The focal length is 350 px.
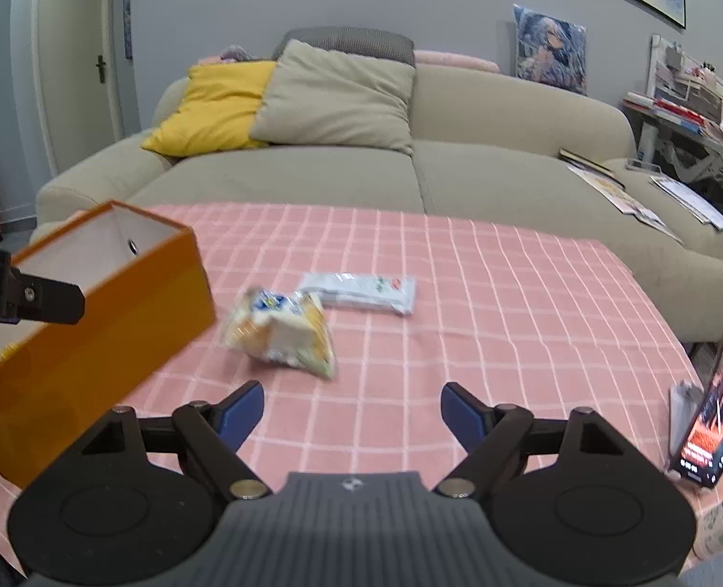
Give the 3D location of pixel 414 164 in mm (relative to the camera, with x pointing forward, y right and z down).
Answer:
(844, 134, -324)

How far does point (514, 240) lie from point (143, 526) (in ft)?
1.845

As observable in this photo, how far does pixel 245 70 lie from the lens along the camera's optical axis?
94.4 cm

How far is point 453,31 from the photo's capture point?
104.9 centimetres

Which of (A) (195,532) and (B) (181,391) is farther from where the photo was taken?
(B) (181,391)

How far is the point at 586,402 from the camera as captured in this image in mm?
276

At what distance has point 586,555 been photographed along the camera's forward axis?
0.034 metres

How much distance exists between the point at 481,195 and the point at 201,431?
69.5 cm

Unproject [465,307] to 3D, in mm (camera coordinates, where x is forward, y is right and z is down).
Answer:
(385, 116, 15)

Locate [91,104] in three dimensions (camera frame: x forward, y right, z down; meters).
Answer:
(1.801, -2.027, -1.460)

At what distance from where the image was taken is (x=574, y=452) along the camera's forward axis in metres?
0.062

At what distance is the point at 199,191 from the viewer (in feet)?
2.227

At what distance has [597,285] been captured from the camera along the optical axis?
43.2 cm

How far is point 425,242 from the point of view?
1.646 ft

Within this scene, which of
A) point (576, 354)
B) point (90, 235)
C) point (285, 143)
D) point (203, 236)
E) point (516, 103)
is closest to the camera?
point (576, 354)

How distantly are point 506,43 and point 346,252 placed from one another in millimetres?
1237

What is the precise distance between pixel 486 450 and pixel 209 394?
0.275 m

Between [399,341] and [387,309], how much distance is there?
0.047 meters

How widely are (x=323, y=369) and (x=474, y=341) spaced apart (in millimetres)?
154

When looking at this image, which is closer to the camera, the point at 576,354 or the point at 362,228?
the point at 576,354

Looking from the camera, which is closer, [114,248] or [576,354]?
[576,354]

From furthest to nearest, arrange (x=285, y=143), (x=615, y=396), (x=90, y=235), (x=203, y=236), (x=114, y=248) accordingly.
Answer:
1. (x=285, y=143)
2. (x=203, y=236)
3. (x=114, y=248)
4. (x=90, y=235)
5. (x=615, y=396)

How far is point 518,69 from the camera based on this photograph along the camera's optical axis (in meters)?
1.066
